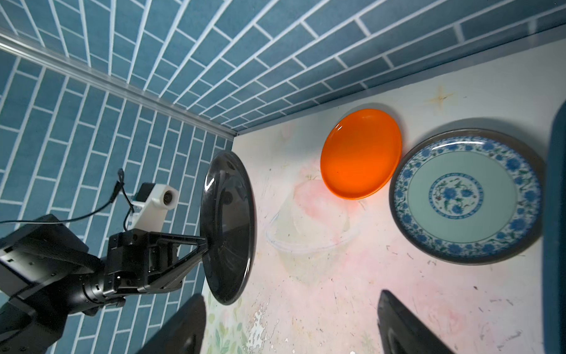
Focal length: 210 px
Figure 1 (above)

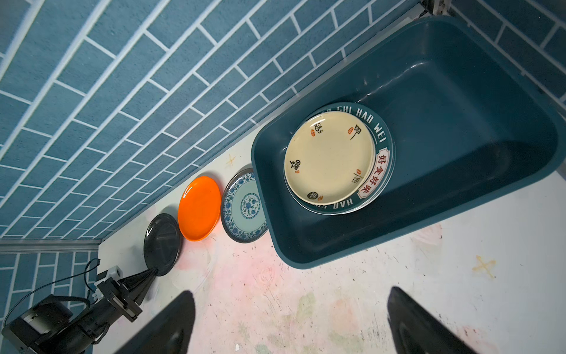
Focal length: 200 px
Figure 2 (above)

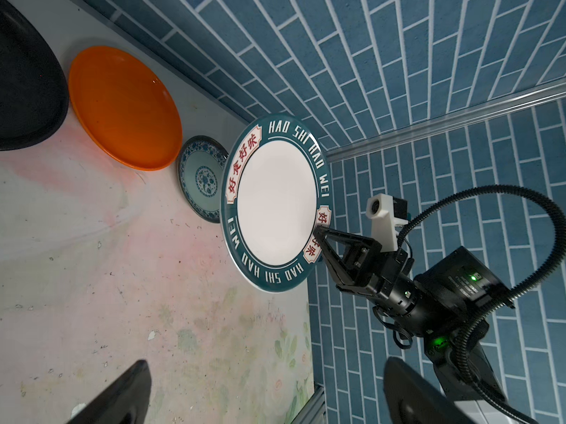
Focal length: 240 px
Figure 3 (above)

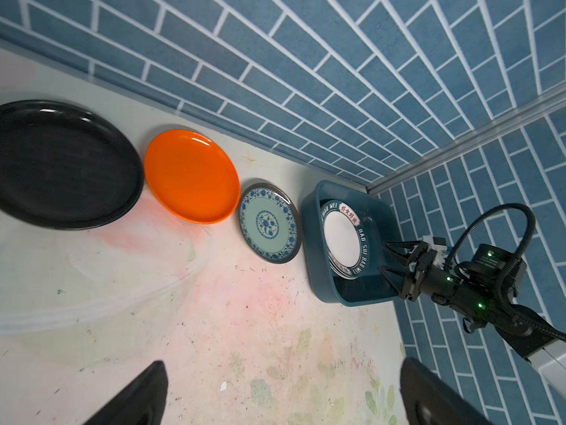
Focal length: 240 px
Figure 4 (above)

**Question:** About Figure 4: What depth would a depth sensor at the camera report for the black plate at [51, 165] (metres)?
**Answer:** 0.276

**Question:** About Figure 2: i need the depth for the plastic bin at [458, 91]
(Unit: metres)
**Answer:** 0.298

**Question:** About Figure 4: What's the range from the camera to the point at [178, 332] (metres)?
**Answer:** 0.302

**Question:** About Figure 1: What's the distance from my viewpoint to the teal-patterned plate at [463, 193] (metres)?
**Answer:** 0.250

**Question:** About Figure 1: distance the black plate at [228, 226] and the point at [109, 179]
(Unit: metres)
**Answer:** 0.583

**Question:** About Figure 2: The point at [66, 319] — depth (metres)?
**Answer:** 0.385

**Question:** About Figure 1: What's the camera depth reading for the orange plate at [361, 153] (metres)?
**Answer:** 0.368

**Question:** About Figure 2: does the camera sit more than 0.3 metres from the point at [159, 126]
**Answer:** yes

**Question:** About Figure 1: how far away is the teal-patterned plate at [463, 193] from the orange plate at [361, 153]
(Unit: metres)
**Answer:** 0.155

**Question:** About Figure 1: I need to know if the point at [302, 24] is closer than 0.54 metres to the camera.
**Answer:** yes

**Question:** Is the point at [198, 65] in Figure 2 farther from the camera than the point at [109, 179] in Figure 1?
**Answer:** no

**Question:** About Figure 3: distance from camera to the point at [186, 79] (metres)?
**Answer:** 0.447

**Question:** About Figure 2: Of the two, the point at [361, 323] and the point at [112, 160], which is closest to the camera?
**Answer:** point at [361, 323]

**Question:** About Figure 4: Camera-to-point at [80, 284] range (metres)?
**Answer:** 0.259

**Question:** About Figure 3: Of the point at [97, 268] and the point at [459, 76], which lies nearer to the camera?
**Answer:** point at [97, 268]

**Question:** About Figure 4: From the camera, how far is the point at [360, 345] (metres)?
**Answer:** 0.520

